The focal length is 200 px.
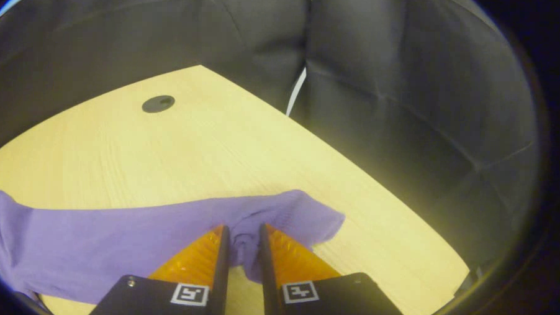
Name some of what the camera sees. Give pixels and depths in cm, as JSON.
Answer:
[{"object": "pale wooden desk", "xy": [217, 146], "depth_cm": 18.6}]

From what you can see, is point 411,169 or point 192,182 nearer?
point 192,182

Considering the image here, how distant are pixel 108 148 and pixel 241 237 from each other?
176 millimetres

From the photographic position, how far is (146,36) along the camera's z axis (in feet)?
0.826

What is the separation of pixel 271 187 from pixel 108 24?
1.374 ft

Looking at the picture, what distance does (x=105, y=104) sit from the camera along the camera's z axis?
211mm

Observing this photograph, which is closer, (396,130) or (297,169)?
(297,169)

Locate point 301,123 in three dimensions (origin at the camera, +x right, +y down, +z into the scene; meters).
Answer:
(0.059, -0.101, 0.526)

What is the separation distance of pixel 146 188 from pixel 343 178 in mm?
176

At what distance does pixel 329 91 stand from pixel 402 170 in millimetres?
283

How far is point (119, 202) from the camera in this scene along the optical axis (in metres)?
0.121

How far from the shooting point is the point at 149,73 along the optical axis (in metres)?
0.312

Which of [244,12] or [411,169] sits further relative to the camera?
[411,169]

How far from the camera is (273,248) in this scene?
0.344 ft

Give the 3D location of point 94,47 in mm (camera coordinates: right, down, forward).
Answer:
(-323, -231, 182)

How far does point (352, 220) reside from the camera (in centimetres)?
15.1

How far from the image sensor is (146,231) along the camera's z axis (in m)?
0.110

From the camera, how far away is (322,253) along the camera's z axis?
0.418ft
